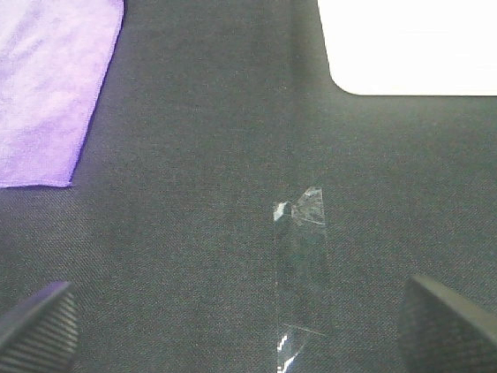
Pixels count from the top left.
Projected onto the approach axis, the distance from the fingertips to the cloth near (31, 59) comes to 39.5 cm.
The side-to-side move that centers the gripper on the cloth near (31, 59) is 20.9 cm left.
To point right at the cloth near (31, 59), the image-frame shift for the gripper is up.
